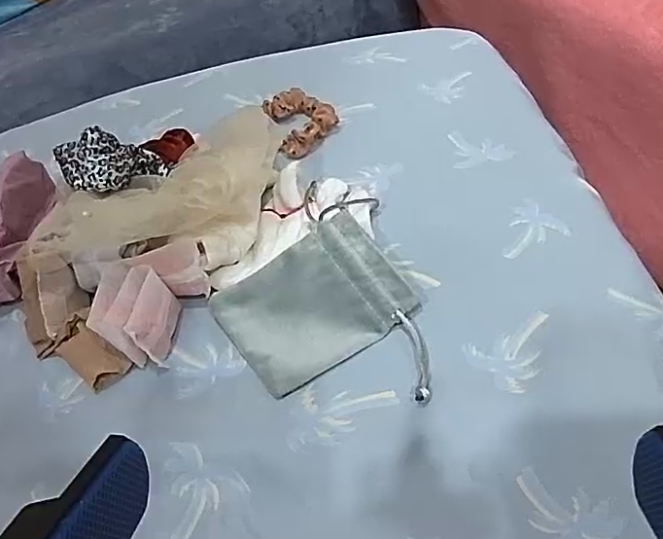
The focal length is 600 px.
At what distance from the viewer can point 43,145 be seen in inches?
21.20

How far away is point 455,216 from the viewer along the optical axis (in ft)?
1.214

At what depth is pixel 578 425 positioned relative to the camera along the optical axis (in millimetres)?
260

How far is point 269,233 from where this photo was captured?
0.366 m

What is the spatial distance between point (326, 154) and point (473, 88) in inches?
5.54

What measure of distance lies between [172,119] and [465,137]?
0.258m

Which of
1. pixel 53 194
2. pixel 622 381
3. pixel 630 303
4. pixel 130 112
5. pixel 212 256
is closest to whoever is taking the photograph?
pixel 622 381

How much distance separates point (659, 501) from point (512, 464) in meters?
0.169

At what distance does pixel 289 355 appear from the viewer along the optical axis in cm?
31.9

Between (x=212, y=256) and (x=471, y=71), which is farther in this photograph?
(x=471, y=71)

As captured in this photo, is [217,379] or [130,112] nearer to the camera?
[217,379]

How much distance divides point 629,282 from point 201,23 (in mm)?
627

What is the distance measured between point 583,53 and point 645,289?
0.980 ft

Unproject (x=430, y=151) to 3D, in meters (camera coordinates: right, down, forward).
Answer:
(0.070, -0.085, 0.419)

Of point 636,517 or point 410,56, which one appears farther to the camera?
point 410,56

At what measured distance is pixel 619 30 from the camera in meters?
0.453

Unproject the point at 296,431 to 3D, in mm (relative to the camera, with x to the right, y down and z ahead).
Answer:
(-18, 79, 287)

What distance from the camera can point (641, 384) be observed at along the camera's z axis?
0.872ft

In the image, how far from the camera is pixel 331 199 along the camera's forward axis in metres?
0.385

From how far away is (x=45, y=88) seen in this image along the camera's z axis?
657 mm

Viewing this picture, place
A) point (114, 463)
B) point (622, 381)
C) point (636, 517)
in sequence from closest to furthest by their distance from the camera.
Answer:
1. point (114, 463)
2. point (636, 517)
3. point (622, 381)

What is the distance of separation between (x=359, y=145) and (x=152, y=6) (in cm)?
53.8

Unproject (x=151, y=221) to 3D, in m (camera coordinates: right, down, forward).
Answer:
(-0.104, -0.027, 0.332)
